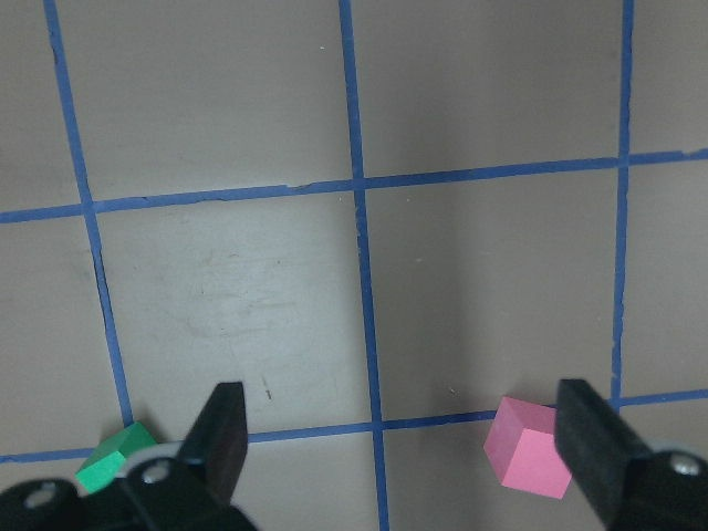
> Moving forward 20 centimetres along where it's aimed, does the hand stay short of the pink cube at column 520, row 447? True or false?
true
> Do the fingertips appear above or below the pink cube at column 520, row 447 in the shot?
above
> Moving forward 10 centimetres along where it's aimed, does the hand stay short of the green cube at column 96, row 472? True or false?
true
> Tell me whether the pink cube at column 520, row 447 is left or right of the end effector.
right
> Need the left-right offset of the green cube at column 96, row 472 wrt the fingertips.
left: 25.3 centimetres
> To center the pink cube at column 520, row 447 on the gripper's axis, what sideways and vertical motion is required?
right: 12.2 centimetres and down: 18.2 centimetres
